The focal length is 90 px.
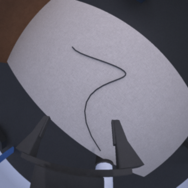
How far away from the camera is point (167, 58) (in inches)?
32.33

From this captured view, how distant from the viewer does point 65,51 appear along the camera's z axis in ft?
1.040

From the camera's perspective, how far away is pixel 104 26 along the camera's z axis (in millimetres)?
286

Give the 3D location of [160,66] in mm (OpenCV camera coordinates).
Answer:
(252, -105, 274)

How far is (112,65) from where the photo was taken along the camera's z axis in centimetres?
30.0

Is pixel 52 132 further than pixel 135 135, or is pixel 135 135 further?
pixel 52 132

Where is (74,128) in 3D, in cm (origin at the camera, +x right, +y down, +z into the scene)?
(-7.9, 13.9, 34.6)

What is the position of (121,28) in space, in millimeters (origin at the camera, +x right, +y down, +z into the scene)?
(100, -251, 278)

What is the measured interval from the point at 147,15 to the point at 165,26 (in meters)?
0.314

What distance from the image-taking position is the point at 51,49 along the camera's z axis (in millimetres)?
324

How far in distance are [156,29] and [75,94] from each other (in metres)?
1.305

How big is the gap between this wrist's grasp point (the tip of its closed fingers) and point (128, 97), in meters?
0.247

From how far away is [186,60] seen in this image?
0.763 metres

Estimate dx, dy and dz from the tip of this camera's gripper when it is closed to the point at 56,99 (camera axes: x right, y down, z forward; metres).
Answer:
(-0.132, -0.010, 0.242)

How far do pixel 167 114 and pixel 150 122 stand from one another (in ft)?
0.272

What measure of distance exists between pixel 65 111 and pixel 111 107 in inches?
6.85

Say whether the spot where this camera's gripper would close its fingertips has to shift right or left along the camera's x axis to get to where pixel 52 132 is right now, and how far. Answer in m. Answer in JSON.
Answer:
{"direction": "left", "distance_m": 0.586}

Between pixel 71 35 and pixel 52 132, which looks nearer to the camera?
pixel 71 35

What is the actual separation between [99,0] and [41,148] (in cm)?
253.5

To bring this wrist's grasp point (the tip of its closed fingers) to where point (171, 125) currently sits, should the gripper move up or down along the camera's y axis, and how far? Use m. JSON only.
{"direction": "down", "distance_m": 0.112}

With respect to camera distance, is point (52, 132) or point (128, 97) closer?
point (128, 97)

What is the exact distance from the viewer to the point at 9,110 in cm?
126.0

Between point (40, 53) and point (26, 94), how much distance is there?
3.759 feet

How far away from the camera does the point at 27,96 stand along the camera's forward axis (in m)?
1.137

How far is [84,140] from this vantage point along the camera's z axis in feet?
1.135
